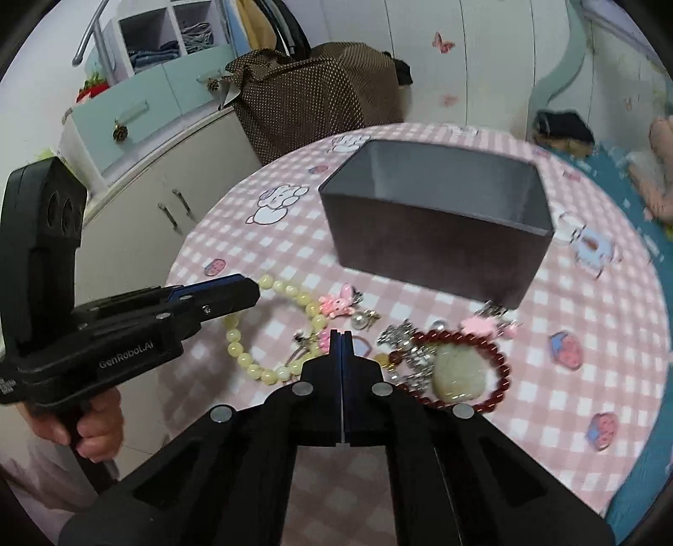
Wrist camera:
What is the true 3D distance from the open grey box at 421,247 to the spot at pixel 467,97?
145.6 cm.
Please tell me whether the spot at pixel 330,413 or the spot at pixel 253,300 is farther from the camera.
The spot at pixel 253,300.
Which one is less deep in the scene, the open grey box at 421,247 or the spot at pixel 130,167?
The open grey box at 421,247.
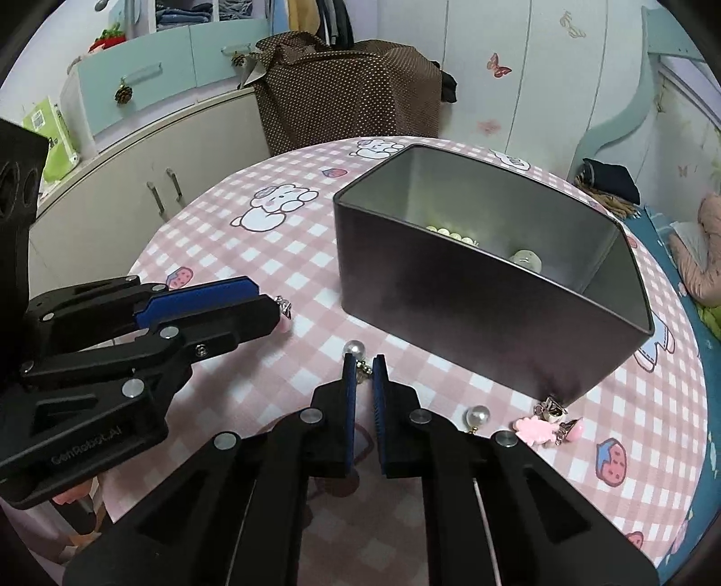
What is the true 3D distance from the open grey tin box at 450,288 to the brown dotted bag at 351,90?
76.2 cm.
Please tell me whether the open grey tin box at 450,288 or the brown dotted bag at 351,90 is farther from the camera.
The brown dotted bag.
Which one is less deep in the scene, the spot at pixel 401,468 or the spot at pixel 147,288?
The spot at pixel 401,468.
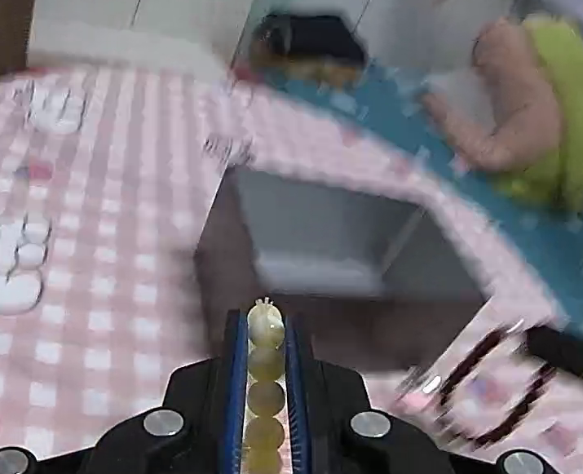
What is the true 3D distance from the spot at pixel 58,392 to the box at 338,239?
20.2 cm.
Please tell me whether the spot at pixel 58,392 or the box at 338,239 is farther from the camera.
The box at 338,239.
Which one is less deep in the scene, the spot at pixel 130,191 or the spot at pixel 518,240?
The spot at pixel 130,191.
